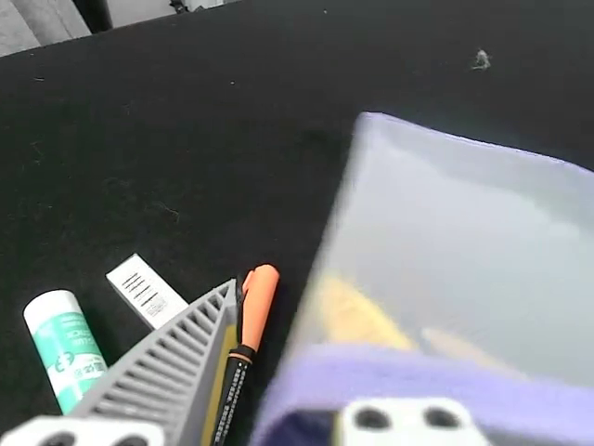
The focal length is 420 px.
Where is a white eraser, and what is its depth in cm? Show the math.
Position in the image: (145, 289)
Opposite edges: (131, 304), (161, 277)
Apparent size = √((161 − 131)² + (304 − 277)²) = 40 px
Actual size ≈ 1.7 cm
Distance = focal length × actual size ÷ apparent size = 420 × 1.7 ÷ 40 = 17.9 cm
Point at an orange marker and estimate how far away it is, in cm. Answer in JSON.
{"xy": [252, 316], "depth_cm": 18.6}
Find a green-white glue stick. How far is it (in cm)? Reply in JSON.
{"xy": [61, 347], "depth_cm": 16.4}
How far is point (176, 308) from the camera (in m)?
0.179
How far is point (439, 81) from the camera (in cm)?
32.1
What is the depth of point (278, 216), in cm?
23.8
